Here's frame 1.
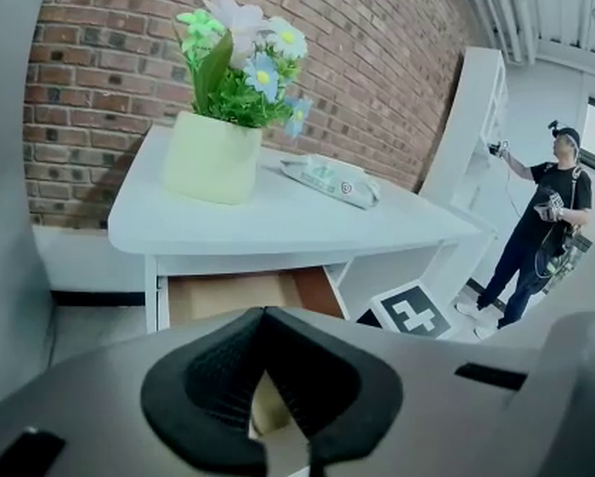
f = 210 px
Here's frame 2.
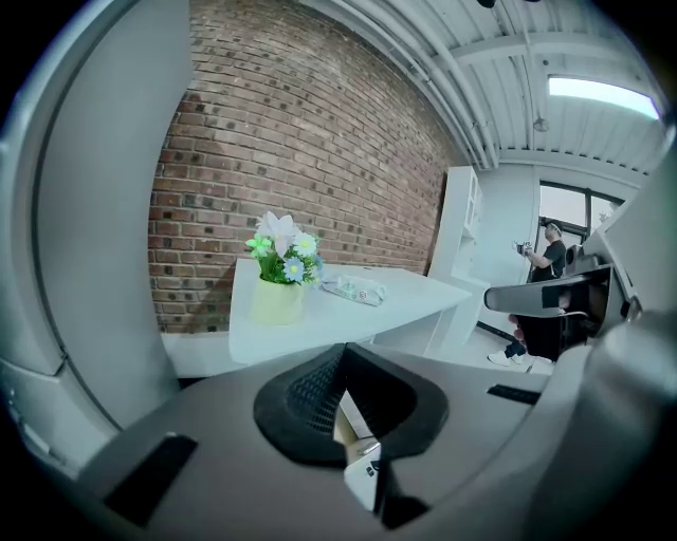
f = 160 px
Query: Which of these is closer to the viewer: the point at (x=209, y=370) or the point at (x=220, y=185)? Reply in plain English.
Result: From the camera's viewpoint, the closer of the point at (x=209, y=370) and the point at (x=220, y=185) is the point at (x=220, y=185).
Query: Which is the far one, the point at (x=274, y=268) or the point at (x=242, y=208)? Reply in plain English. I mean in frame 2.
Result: In terms of distance to the camera, between the point at (x=274, y=268) and the point at (x=242, y=208) the larger belongs to the point at (x=242, y=208).
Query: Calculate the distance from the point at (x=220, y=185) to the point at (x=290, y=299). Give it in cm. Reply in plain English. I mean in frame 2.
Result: From the point at (x=220, y=185) to the point at (x=290, y=299) it is 61.3cm.
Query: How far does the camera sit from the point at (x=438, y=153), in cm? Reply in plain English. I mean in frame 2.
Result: The image puts the point at (x=438, y=153) at a depth of 128.3cm.
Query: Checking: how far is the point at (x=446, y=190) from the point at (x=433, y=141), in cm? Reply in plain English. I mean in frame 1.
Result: The Euclidean distance from the point at (x=446, y=190) to the point at (x=433, y=141) measures 37.2cm.
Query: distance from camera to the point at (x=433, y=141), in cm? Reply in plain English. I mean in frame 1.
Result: The camera is separated from the point at (x=433, y=141) by 141.6cm.
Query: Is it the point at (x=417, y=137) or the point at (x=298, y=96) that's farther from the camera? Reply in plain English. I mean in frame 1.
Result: Depth comparison of the point at (x=417, y=137) and the point at (x=298, y=96): the farther is the point at (x=417, y=137).
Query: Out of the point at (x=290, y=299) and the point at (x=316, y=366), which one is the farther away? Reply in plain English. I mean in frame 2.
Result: Measured from the camera, the farther of the point at (x=290, y=299) and the point at (x=316, y=366) is the point at (x=290, y=299).
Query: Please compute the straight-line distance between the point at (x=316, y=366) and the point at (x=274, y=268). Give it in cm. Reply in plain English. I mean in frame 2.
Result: The segment joining the point at (x=316, y=366) and the point at (x=274, y=268) has a length of 19.4cm.
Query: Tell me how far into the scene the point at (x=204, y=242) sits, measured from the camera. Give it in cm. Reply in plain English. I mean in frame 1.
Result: The z-distance from the camera to the point at (x=204, y=242) is 13.7cm.
